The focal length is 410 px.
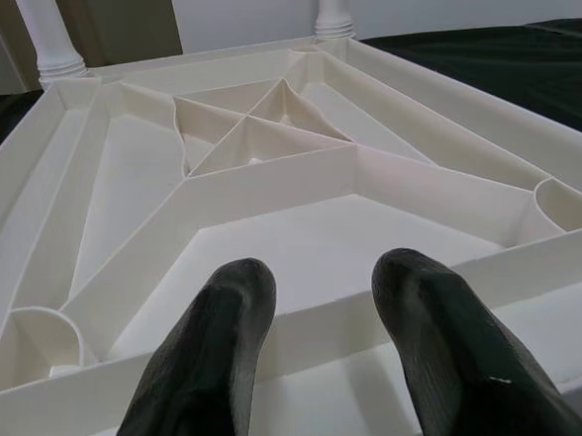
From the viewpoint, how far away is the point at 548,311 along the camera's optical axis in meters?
0.148

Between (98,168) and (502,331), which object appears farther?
(98,168)

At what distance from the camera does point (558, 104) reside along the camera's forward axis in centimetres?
32.8

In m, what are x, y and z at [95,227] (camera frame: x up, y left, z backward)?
(-0.006, 0.116, -0.235)

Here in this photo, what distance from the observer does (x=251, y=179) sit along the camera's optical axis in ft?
0.729

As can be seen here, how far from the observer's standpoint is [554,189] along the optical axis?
17.9 cm

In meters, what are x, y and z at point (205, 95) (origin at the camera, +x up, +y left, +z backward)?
(0.102, 0.071, -0.332)

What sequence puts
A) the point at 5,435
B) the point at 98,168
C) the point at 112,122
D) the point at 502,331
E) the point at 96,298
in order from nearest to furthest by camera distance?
the point at 502,331 → the point at 5,435 → the point at 96,298 → the point at 98,168 → the point at 112,122

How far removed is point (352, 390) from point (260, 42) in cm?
53.9

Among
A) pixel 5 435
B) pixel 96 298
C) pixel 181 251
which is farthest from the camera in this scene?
pixel 181 251

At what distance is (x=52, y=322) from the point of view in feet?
0.445

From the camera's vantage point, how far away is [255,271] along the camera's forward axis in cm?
9.5

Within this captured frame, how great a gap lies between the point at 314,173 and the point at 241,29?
0.417 metres

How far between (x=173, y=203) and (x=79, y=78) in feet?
1.010

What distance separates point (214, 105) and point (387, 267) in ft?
0.907

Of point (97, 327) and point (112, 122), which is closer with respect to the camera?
point (97, 327)

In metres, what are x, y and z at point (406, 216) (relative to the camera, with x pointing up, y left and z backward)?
(0.001, -0.065, -0.225)

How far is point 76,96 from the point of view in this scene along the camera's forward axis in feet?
1.388

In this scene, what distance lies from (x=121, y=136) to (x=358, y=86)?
0.219 metres

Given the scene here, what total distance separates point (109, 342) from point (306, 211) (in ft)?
0.412

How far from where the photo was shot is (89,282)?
0.486 feet

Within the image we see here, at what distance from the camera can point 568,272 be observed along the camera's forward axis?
0.506ft

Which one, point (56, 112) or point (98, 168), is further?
point (56, 112)
